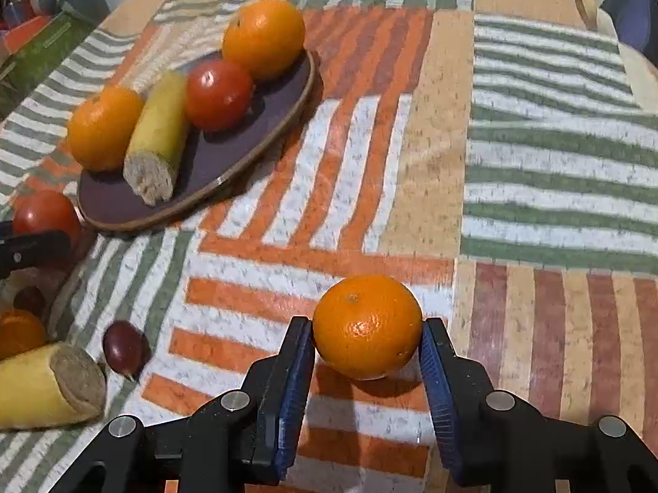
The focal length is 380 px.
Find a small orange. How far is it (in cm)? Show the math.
Pixel: (368, 320)
Edge pixels: (313, 327), (421, 327)
Span in pixels = 421 - 313 = 108 px
Real span ~ 3.2 cm
Distance = focal length * real span / span in pixels = 380 * 3.2 / 108 = 11.3 cm
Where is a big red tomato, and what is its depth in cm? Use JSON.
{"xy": [219, 87], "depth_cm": 20.3}
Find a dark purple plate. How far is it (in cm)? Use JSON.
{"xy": [215, 159], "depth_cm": 21.3}
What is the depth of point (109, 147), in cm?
21.1
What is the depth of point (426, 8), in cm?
30.6
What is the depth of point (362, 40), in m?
0.27
